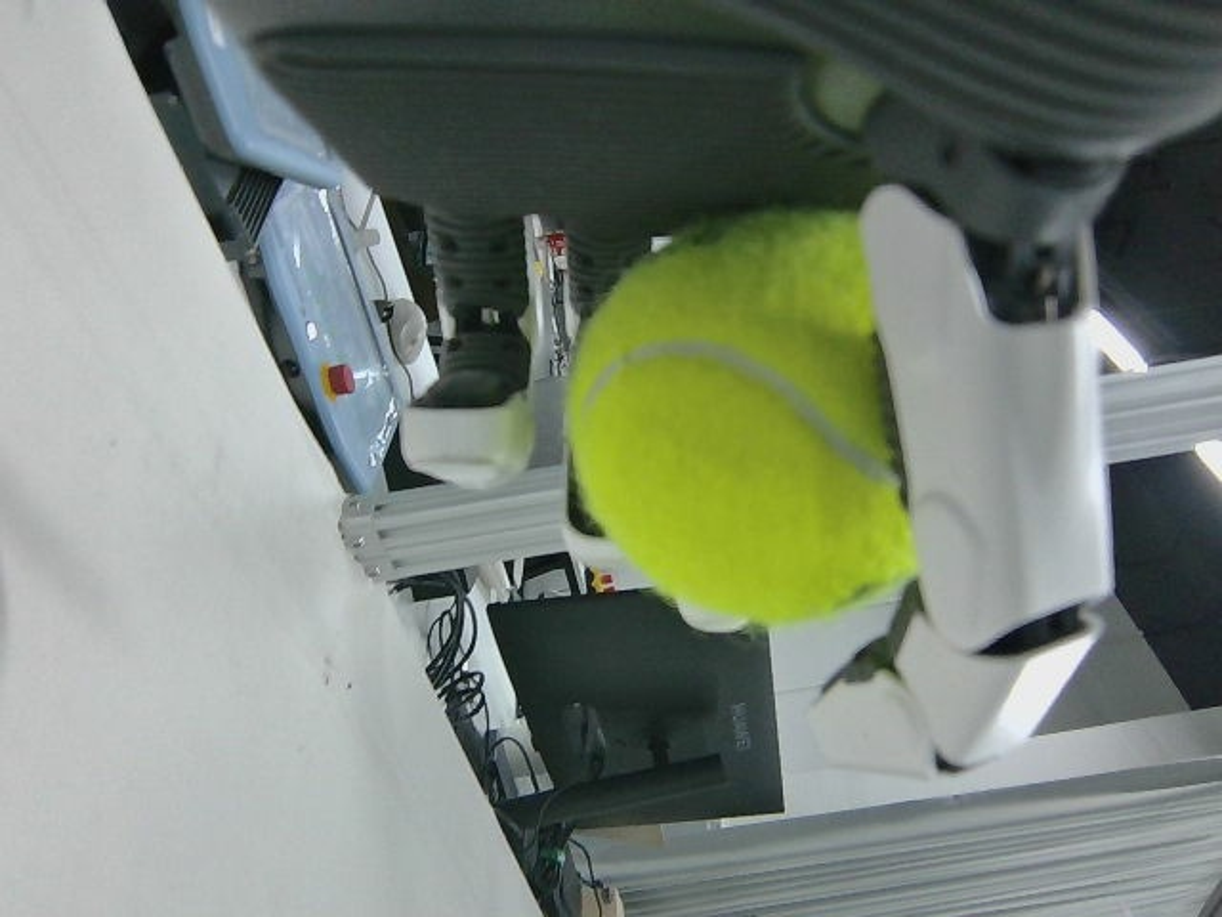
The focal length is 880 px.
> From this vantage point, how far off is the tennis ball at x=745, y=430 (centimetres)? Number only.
9.8
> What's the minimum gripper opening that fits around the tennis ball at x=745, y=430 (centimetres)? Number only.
3.9
